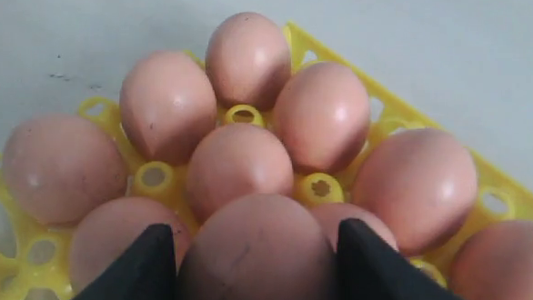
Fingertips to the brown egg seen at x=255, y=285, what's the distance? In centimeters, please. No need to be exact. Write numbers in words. Two centimetres
